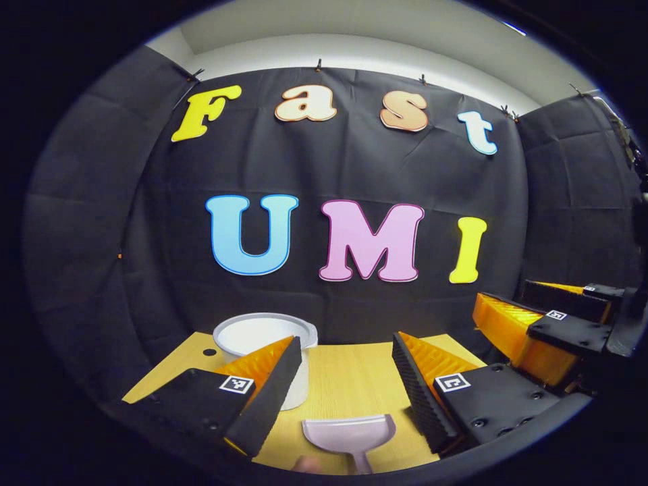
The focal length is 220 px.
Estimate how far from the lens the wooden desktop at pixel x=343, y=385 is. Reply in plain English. The distance from the camera to the wooden desktop at pixel x=343, y=385 is 15.8 inches.
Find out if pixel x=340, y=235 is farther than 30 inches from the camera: No.
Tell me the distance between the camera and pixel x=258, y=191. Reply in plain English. The photo places pixel x=258, y=191 at a depth of 18.7 inches.
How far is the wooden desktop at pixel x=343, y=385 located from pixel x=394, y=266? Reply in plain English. A string stretched from the wooden desktop at pixel x=343, y=385 to pixel x=394, y=266 would measure 13.8 inches.
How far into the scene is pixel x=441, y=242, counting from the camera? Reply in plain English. As far as I can tell, pixel x=441, y=242 is 19.5 inches from the camera.
